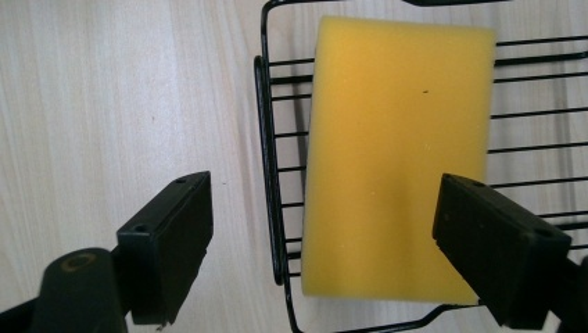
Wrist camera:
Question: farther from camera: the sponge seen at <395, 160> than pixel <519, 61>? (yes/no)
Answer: no

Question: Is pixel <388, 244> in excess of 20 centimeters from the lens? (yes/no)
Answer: no

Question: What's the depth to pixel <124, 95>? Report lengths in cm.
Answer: Somewhere near 18.2 centimeters.

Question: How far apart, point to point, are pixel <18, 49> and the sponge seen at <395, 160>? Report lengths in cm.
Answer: Around 22.5 centimeters, point to point.

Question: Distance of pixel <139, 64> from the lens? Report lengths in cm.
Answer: About 18.2 centimeters from the camera.

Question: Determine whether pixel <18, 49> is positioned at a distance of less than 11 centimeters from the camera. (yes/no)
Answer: no

